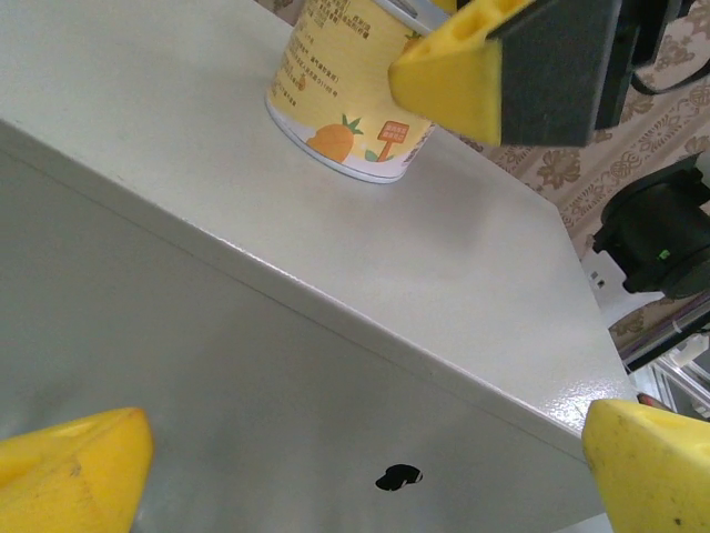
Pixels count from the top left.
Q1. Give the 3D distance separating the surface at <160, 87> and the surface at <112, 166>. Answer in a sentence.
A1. The estimated distance from the surface at <112, 166> to the surface at <160, 87> is 0.052 m.

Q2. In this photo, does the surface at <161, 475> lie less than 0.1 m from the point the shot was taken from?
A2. no

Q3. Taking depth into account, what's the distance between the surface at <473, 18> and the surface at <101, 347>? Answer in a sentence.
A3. Measured point to point, the surface at <473, 18> and the surface at <101, 347> are 0.165 m apart.

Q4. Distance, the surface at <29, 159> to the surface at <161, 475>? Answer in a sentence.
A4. The direct distance between the surface at <29, 159> and the surface at <161, 475> works out to 0.162 m.

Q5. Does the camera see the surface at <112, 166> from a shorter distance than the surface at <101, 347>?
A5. yes

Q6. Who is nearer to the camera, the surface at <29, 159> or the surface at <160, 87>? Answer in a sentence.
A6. Checking the surface at <29, 159> against the surface at <160, 87>, the one with less depth is the surface at <29, 159>.

